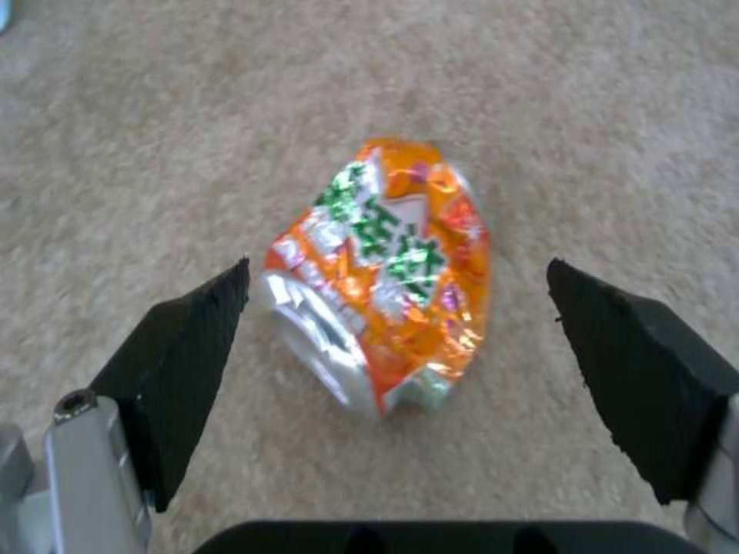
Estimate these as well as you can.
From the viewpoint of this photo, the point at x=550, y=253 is 8.3 inches away.
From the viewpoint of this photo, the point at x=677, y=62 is 10.5 inches away.
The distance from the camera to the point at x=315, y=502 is 6.5 inches.
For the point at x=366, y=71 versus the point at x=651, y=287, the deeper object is the point at x=366, y=71.
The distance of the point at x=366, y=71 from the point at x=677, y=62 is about 8.8 inches.
